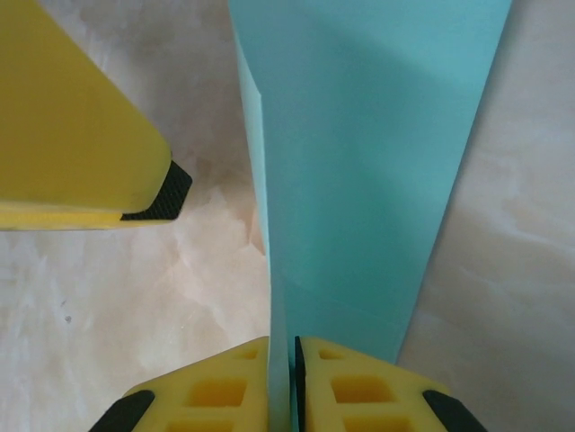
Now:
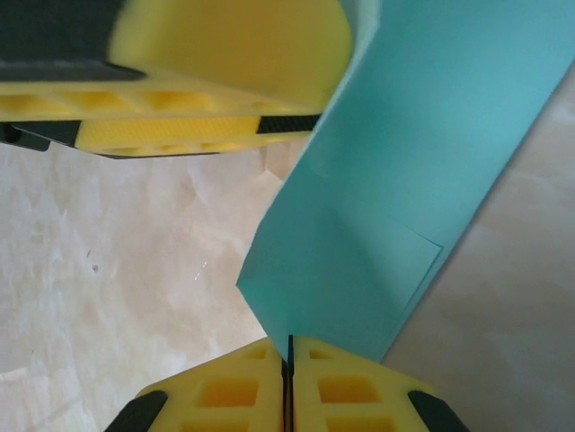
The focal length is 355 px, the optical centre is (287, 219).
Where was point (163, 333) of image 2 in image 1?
hidden
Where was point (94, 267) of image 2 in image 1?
[67, 318]
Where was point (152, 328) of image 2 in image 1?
[120, 386]
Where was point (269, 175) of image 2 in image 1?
[253, 249]
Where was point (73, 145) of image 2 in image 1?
moved
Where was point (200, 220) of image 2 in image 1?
[182, 283]
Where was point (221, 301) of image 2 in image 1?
hidden
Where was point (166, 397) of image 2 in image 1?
on the gripper
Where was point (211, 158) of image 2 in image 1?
[198, 224]
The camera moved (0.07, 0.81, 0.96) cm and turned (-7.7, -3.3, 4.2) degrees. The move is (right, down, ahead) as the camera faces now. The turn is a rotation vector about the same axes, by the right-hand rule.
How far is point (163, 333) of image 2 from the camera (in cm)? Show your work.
Match in image 1: hidden, so can't triangulate
Depth by eye ≈ 14.0 cm
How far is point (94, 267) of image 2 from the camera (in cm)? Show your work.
Match in image 1: (67, 318)
Lens distortion: small
Corrected for the turn = (67, 318) rotated by (7.7, 3.3, -4.2) degrees = (106, 280)
Disparity in y = 280 − 267 = 13 px
Pixels from centre = 280 − 219 = 61 px
Depth = (focal length × move down − pixels from centre × move ahead) ÷ disparity = (355 × 0.81 − 61 × 0.96) ÷ 13 = (287.55 − 58.56) ÷ 13 = 228.99 ÷ 13 = 17.6 cm
